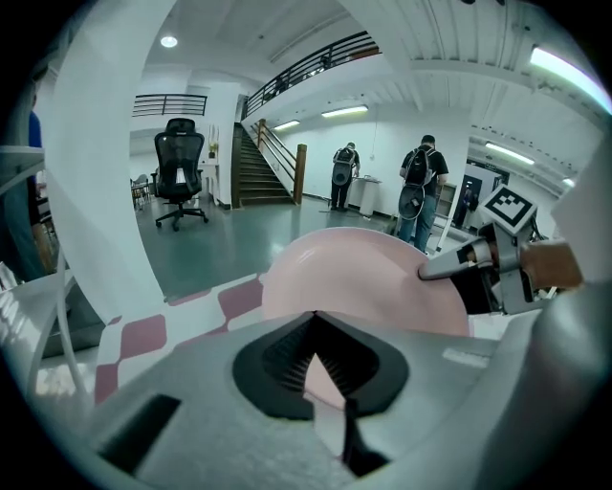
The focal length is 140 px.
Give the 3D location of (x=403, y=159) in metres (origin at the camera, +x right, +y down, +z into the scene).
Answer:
(1.913, -1.678, 2.430)

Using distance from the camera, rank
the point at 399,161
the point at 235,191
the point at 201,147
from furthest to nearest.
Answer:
the point at 399,161
the point at 235,191
the point at 201,147

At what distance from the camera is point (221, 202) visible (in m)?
2.245

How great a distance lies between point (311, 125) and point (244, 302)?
196.61 inches

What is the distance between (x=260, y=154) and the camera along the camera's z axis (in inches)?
143.41

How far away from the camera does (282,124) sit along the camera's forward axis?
3.721 m

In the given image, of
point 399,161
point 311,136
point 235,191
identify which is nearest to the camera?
point 235,191

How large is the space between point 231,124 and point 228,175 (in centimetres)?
80.1

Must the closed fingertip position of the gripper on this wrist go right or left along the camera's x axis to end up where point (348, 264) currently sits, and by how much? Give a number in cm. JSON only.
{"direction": "right", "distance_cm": 5.0}

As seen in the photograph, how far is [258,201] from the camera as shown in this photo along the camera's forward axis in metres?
2.619

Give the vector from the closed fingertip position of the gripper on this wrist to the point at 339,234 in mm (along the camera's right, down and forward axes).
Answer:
(42, -63, 127)

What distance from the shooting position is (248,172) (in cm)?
293.5

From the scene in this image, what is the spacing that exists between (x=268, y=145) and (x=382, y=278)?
14.756ft

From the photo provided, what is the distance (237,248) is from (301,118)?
15.514 feet

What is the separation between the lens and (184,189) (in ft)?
3.876

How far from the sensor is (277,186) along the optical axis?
3187 mm

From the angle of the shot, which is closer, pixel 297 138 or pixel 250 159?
pixel 250 159

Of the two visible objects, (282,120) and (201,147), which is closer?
(201,147)

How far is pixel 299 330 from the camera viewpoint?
0.075 metres

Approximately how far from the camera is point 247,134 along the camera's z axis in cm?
411.1

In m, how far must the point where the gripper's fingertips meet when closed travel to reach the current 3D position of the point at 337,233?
0.148

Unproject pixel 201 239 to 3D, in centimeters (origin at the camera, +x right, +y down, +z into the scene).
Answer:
(-103.0, -1.0, 117.8)

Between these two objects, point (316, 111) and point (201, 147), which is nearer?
point (201, 147)

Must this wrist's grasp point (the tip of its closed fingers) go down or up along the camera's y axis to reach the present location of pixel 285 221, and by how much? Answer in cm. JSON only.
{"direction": "up", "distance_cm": 31.3}

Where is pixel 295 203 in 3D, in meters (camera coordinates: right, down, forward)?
(-0.323, -0.810, 3.041)

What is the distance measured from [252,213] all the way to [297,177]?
135.1cm

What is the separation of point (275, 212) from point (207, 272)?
1.550 meters
